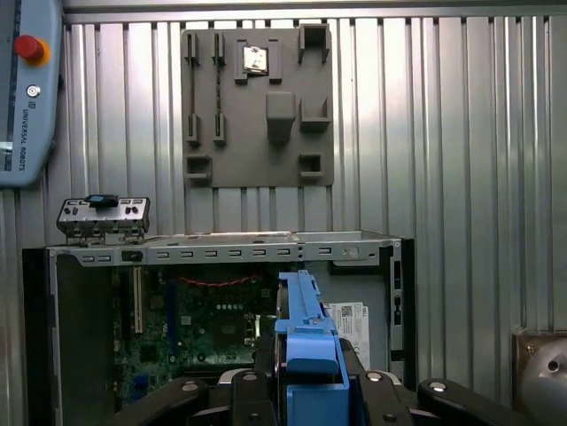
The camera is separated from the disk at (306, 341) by 121 millimeters.
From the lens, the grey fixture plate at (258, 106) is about 483 millimeters away.
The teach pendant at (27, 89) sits 449 millimeters from the camera.
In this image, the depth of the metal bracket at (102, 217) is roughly 355 millimeters.
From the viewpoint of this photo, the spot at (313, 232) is 488 millimeters away.
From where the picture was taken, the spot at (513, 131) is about 500 millimeters away.
